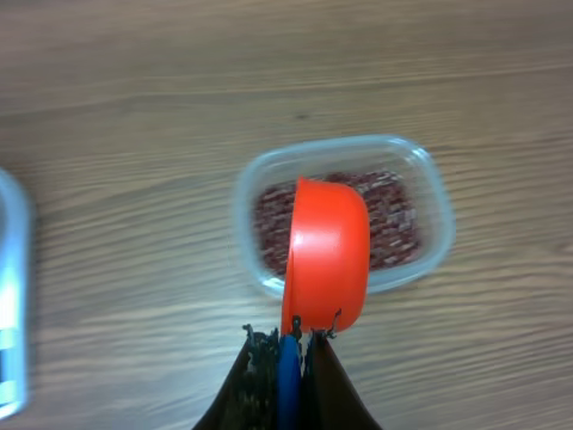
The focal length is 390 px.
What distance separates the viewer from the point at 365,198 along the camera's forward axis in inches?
12.77

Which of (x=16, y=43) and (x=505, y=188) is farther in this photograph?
(x=16, y=43)

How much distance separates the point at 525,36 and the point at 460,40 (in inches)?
3.32

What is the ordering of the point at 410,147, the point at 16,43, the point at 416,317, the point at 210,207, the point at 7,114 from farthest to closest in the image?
the point at 16,43
the point at 7,114
the point at 210,207
the point at 416,317
the point at 410,147

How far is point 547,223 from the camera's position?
1.200ft

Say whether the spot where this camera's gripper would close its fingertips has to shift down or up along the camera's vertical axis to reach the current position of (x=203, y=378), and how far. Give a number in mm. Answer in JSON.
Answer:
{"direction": "down", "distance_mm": 95}

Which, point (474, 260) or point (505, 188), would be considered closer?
point (474, 260)

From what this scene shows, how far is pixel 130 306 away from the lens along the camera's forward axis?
32.9cm

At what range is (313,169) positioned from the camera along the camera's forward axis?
322 mm

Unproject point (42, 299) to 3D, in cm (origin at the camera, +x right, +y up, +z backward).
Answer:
(-20.4, -7.0, -32.9)

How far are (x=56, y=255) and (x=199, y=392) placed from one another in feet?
0.565

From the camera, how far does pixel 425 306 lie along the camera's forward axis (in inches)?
13.18

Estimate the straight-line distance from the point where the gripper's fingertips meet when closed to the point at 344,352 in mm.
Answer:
243

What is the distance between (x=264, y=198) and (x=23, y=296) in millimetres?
208

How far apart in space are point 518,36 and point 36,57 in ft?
1.797

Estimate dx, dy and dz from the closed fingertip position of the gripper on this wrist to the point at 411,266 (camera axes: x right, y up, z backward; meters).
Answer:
(0.086, -0.002, -0.178)

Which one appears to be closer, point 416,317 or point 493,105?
point 416,317

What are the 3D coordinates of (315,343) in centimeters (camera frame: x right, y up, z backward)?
(0.6, -2.8, -8.5)

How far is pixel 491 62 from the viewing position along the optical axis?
43.6cm

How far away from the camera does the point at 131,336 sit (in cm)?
32.1

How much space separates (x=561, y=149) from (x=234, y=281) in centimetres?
36.3

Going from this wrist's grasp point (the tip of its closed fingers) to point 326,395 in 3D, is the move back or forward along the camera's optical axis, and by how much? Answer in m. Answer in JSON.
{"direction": "back", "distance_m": 0.032}

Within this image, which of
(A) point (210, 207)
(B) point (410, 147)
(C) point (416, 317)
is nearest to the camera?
(B) point (410, 147)

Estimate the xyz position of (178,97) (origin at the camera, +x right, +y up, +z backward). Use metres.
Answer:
(-0.112, 0.122, -0.405)

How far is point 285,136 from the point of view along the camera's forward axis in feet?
1.284

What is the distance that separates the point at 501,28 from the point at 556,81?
0.092m

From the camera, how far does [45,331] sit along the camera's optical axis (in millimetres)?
320
